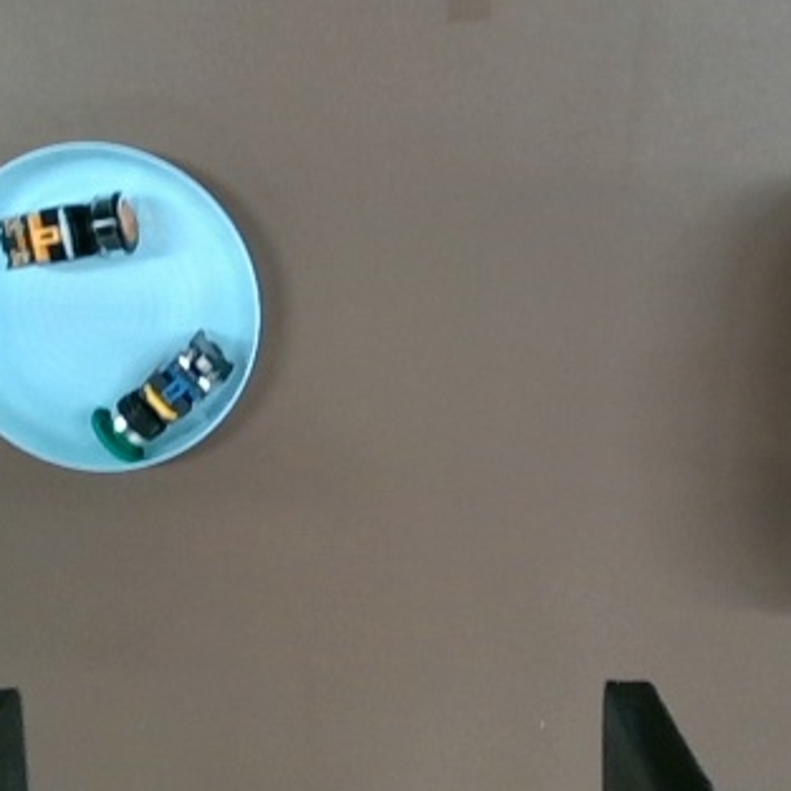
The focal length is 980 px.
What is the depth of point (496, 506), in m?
0.57
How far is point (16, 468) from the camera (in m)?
0.58
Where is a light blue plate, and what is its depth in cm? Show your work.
Pixel: (46, 344)
Opposite edges: (96, 145), (96, 471)
Apparent size = 471 - 145 = 326 px
Physical size ≈ 18.4 cm
Depth = focal length · physical size / apparent size = 980 · 18.4 / 326 = 55.3 cm
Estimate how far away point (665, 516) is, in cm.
56.9
